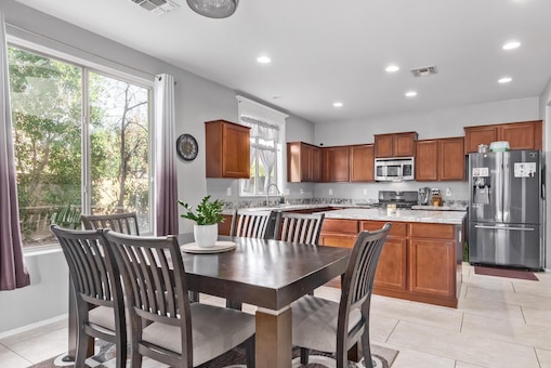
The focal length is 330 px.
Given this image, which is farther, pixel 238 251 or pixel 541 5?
pixel 541 5

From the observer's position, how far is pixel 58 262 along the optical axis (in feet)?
10.3

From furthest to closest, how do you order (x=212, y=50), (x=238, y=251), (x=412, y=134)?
1. (x=412, y=134)
2. (x=212, y=50)
3. (x=238, y=251)

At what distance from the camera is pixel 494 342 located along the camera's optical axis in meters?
2.39

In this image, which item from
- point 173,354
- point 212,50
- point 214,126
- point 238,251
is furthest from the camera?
point 214,126

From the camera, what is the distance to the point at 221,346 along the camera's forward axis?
1646 millimetres

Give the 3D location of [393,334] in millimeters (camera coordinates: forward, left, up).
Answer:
(2583, -958, -1222)

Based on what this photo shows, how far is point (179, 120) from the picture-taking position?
4244 mm

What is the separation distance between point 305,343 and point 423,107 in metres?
5.63

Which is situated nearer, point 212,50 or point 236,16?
point 236,16

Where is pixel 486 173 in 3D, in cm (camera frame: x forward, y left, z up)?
(485, -324, 16)

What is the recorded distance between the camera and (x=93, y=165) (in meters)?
3.48

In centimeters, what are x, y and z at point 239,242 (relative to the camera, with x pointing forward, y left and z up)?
(253, 27, -45)

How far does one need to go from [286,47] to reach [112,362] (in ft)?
10.5

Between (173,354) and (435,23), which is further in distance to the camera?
(435,23)

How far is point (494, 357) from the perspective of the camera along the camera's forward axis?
2.17 meters

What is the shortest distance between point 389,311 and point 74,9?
389 centimetres

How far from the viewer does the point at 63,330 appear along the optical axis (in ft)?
9.45

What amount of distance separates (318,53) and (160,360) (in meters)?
3.28

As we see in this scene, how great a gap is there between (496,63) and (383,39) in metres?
1.66

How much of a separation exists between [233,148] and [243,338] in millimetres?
3208

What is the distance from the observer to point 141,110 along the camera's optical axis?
3.96 metres

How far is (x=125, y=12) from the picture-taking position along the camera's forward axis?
2.98 m
